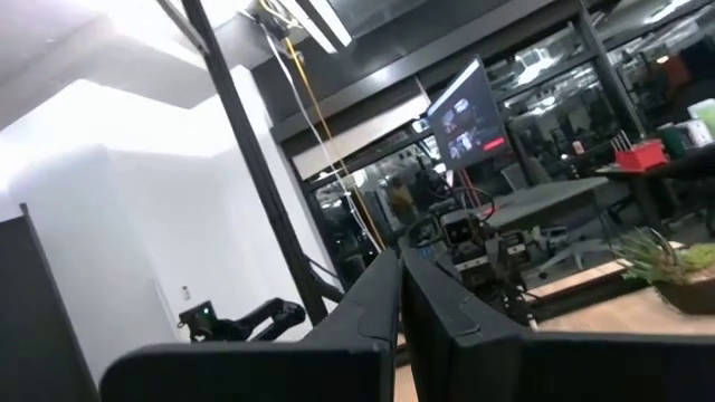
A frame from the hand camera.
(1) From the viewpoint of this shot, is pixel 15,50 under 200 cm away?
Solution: No
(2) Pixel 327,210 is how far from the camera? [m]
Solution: 4.734 m
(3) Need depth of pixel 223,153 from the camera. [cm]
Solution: 393.9 cm
